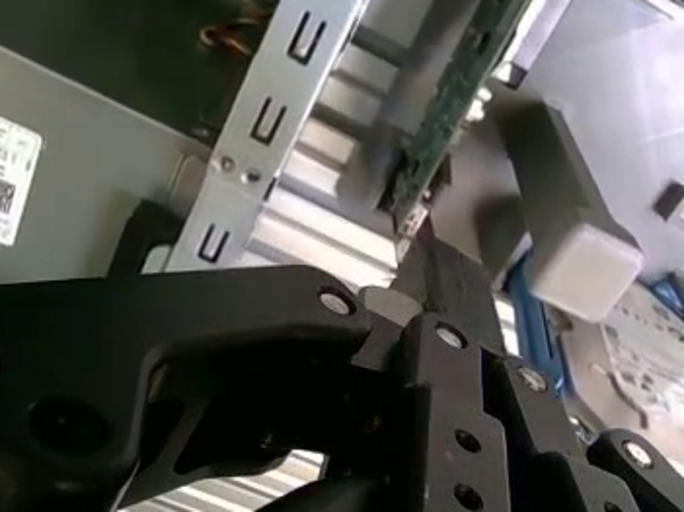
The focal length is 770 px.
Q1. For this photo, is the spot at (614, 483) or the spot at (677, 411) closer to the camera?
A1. spot at (614, 483)

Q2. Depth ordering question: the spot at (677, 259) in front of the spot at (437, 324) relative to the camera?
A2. no

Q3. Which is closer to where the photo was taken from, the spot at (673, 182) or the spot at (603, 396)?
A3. spot at (603, 396)

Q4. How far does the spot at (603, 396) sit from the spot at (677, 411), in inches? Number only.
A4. 1.5

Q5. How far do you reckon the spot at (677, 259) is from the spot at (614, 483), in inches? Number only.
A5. 12.2

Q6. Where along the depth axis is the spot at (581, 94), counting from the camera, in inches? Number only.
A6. 13.5

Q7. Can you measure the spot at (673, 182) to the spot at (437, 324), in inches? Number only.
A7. 11.0

